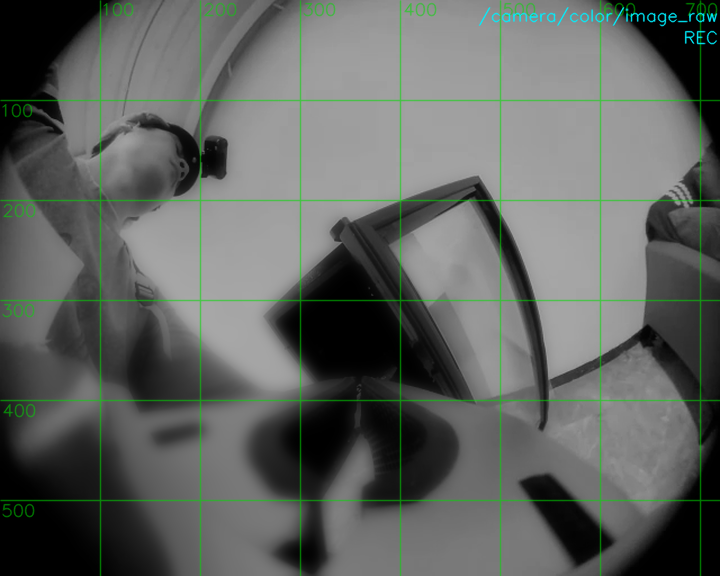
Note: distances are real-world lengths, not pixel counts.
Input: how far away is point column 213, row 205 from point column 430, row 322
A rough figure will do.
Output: 1401 millimeters.
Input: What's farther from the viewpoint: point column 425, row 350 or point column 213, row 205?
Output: Point column 213, row 205.
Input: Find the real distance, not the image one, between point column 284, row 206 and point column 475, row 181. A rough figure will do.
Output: 771 millimeters.
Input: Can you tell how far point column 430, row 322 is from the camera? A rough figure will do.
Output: 210 millimeters.
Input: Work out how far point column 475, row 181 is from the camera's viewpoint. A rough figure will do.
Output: 315 millimeters.
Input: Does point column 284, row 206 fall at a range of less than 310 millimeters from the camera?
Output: No.
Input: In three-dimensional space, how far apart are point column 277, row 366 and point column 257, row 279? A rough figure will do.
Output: 542 millimeters.
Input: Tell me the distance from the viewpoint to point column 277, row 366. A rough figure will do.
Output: 942 millimeters.
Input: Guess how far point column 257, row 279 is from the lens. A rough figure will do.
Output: 900 millimeters.
